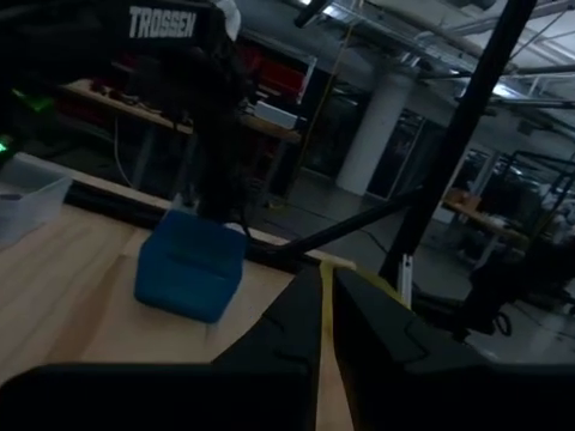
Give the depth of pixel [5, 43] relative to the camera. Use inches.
about 6.2 inches
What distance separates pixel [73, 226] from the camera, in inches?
about 23.0 inches
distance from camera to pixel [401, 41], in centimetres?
about 495.0 centimetres
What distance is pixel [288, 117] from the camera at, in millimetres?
about 2599 millimetres
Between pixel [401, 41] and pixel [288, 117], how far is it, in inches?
about 125.5 inches
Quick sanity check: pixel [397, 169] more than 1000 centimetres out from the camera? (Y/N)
N
